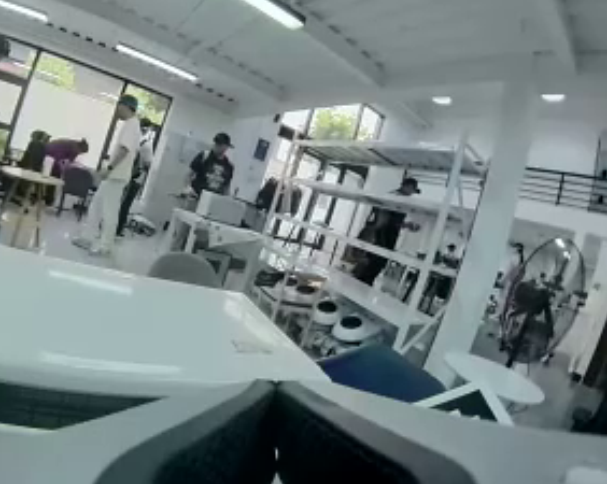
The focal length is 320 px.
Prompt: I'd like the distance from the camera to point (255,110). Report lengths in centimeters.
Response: 484.6 cm, roughly.

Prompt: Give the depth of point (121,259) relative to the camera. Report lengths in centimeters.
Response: Somewhere near 336.0 cm.

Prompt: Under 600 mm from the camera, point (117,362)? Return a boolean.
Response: true

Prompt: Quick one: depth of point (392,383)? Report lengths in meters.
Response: About 0.772 m.

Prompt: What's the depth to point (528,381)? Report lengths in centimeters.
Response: The depth is 138.1 cm.

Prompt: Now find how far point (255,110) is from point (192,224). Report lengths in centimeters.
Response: I'd say 280.7 cm.

